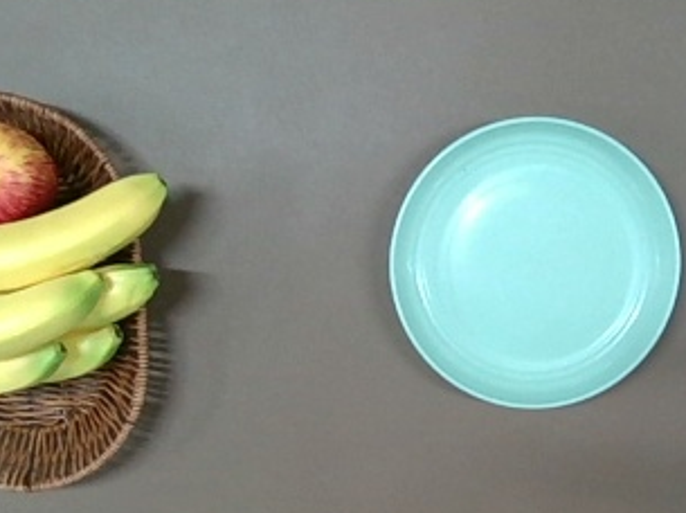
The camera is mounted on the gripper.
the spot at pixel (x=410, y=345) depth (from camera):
63.1 cm
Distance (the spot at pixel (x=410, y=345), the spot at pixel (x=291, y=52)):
21.9 cm
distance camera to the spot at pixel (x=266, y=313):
64.9 cm
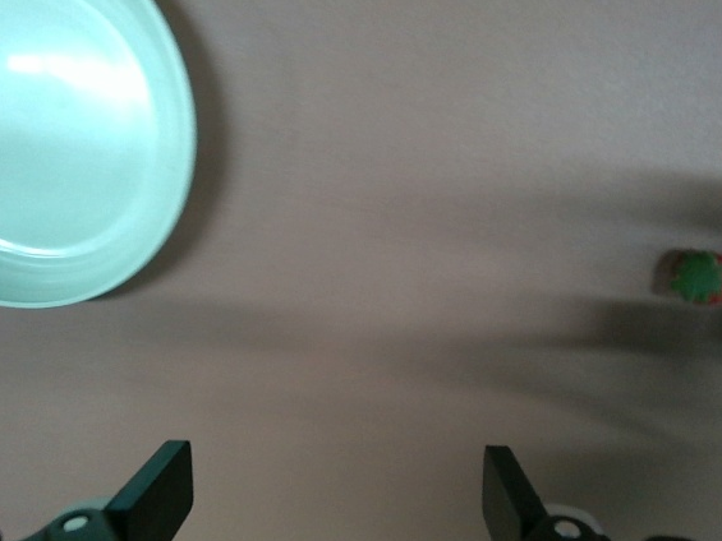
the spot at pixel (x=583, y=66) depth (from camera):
26.1 cm
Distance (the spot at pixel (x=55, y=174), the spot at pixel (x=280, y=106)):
12.9 cm
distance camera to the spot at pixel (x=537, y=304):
29.5 cm
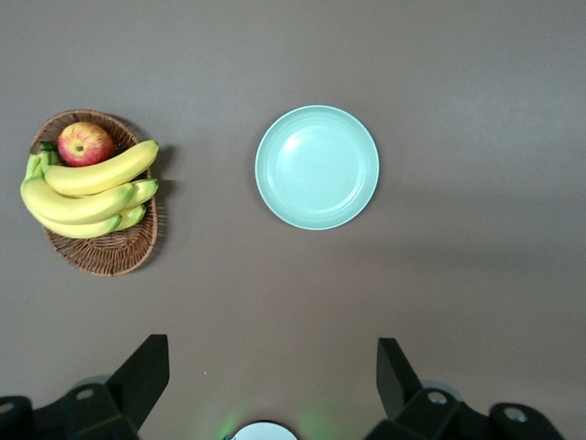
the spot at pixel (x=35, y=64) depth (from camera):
57.5 cm
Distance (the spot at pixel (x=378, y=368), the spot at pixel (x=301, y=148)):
47.5 cm
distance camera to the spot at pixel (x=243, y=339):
67.2 cm
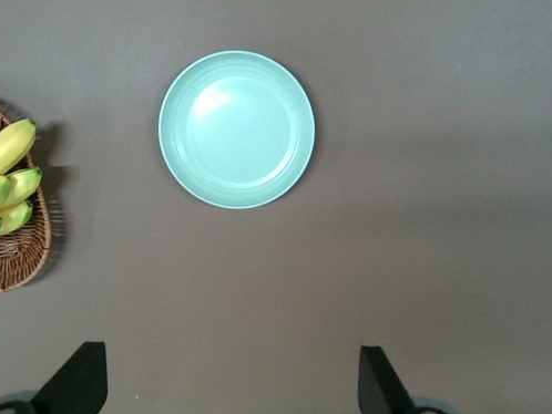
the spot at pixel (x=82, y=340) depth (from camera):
64.9 cm
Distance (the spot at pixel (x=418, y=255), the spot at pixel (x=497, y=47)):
28.5 cm
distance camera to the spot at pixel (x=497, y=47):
54.0 cm
